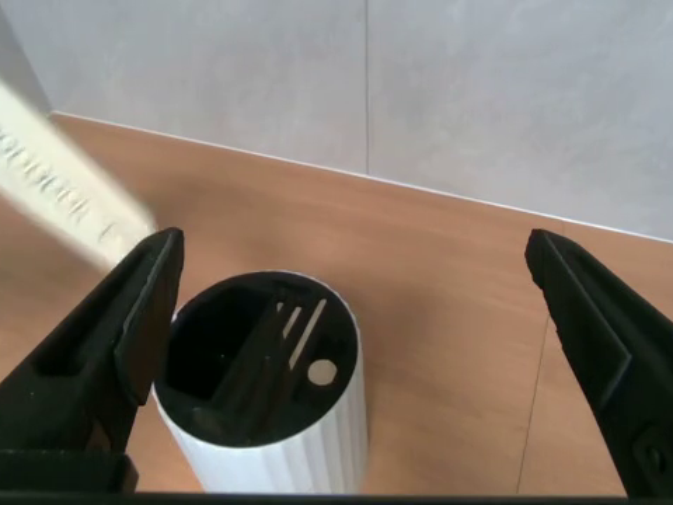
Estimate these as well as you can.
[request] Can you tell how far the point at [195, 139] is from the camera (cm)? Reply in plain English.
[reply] The point at [195, 139] appears at a camera distance of 86.9 centimeters.
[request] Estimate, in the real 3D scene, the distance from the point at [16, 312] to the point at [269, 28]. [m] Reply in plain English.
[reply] The vector from the point at [16, 312] to the point at [269, 28] has a length of 0.540 meters.
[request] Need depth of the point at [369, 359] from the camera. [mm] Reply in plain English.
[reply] Looking through the camera, the point at [369, 359] is about 528 millimeters away.
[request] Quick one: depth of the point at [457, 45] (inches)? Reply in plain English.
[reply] The point at [457, 45] appears at a camera distance of 22.0 inches.
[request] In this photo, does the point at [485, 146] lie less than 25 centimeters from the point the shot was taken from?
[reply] No
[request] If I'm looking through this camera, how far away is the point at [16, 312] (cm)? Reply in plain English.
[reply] The camera is separated from the point at [16, 312] by 62.6 centimeters.
